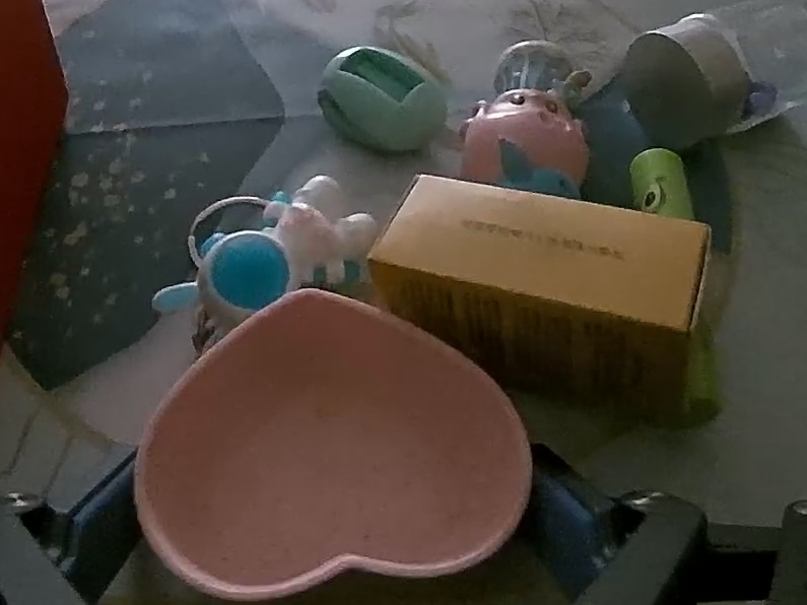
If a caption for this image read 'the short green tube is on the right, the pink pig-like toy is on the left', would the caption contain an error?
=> no
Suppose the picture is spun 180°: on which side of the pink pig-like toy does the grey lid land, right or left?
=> left
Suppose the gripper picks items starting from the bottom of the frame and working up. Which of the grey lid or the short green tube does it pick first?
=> the short green tube
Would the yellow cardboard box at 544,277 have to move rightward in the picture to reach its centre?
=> no
